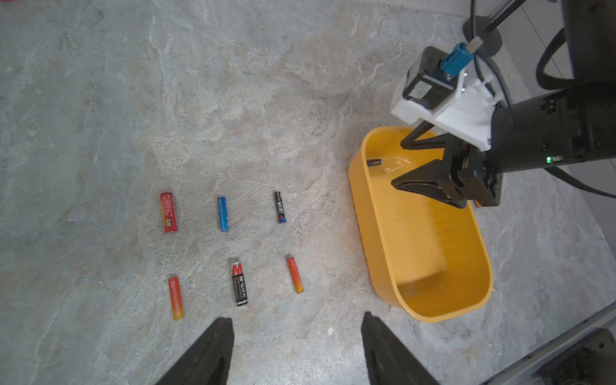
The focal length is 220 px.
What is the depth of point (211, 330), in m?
0.082
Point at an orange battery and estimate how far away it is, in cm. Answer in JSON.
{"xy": [174, 284], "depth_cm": 23.9}
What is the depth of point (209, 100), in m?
0.315
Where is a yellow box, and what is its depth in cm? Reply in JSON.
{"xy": [422, 239], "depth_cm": 34.9}
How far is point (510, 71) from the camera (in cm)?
57.0
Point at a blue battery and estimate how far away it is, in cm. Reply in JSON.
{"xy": [221, 198], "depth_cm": 27.6}
